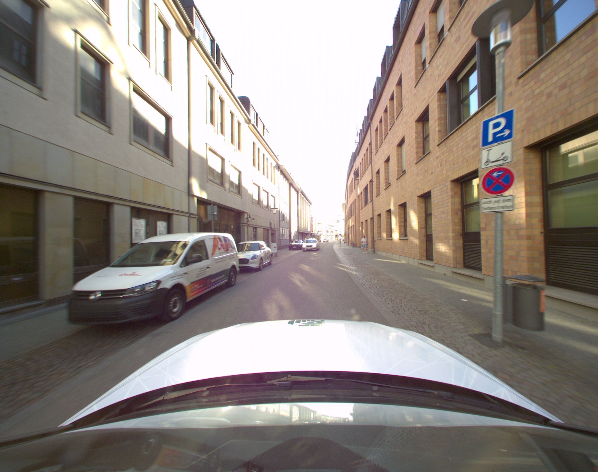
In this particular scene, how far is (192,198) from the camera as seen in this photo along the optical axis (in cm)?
1180

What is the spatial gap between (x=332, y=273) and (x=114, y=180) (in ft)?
26.8

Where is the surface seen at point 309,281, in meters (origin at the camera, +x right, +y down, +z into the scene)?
(0.21, 1.58, 7.62)

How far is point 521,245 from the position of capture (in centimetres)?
529

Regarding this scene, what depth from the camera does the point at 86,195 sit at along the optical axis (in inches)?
243

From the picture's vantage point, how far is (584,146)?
14.5ft

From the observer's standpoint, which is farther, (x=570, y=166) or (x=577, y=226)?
(x=570, y=166)

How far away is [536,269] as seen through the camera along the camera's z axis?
517 centimetres

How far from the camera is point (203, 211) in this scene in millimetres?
13645

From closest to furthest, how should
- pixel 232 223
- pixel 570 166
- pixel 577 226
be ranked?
pixel 577 226 → pixel 570 166 → pixel 232 223

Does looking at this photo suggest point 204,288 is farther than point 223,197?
No

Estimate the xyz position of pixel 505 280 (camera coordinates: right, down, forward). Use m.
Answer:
(5.24, 1.18, 5.79)

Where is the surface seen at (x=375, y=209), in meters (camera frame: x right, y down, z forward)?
(6.64, -2.26, 20.43)

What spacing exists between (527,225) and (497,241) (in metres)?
0.92

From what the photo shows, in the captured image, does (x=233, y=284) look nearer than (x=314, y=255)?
Yes

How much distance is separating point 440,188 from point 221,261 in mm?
8621

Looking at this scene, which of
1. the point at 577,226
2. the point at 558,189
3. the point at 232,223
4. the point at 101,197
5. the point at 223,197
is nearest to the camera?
the point at 577,226

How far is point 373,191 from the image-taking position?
21.0m

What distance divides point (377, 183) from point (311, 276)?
14.7m

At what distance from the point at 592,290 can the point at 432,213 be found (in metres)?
5.72

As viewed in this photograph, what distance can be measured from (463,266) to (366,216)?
17.9 metres

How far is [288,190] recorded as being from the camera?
3810 centimetres

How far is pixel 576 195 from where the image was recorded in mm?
4580
